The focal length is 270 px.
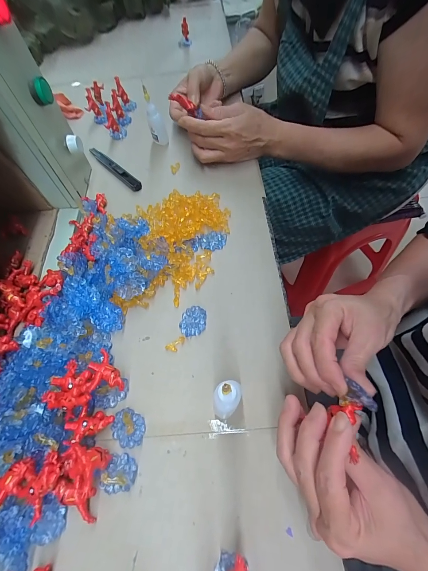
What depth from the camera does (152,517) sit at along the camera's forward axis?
241 mm

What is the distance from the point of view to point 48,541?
232 mm

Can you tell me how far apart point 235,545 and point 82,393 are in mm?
186

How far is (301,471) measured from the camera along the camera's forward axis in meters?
0.187

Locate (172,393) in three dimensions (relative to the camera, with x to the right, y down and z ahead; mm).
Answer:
(-45, 116, 288)

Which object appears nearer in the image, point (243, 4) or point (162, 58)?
point (162, 58)

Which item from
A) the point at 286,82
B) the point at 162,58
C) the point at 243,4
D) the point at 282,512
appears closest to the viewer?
the point at 282,512

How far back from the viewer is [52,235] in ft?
1.267

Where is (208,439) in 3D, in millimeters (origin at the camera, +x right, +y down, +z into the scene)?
(-6, 153, 266)

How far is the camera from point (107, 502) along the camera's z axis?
0.248 m

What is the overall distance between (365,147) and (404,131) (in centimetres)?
5.2

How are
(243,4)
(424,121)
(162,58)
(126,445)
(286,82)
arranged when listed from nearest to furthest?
(126,445) < (424,121) < (286,82) < (162,58) < (243,4)

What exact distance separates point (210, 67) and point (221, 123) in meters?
0.186

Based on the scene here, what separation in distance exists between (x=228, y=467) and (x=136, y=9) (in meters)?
1.087

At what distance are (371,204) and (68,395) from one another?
592 mm

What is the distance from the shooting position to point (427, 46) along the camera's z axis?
0.320 metres

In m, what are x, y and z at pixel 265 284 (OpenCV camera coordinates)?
(0.066, -0.001, 0.348)

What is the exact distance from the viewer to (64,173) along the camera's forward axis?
0.386 meters

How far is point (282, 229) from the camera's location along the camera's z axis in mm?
598

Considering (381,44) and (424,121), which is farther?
(424,121)

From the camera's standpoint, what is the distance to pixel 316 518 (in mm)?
186

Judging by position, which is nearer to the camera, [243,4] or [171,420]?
[171,420]

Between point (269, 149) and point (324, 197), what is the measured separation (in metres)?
0.168
